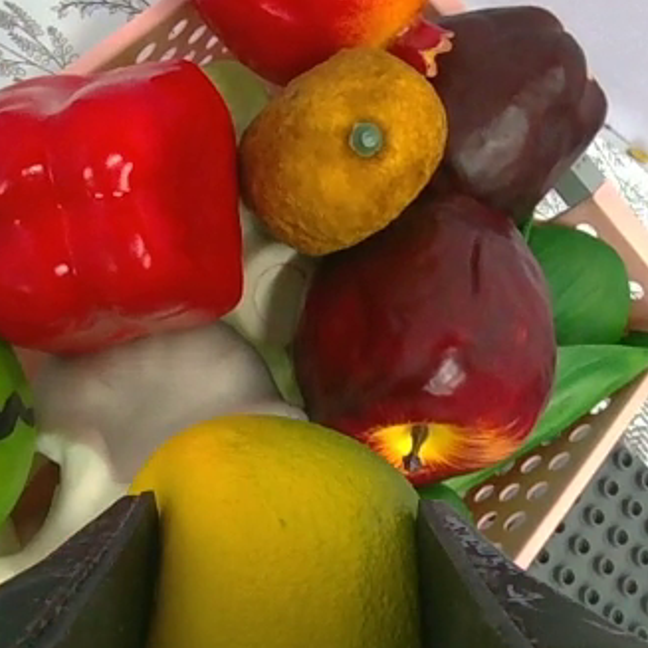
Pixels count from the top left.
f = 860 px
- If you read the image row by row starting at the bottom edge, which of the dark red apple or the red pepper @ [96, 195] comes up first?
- the dark red apple
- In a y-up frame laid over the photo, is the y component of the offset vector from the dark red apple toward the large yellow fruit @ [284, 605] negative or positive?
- negative
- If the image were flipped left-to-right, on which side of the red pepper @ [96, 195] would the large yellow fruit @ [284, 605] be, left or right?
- left
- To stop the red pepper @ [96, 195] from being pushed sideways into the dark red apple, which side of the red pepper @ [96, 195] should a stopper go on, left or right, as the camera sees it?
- right
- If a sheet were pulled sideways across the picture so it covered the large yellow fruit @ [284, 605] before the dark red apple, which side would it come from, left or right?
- left
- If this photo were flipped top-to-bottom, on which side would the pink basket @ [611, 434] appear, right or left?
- right
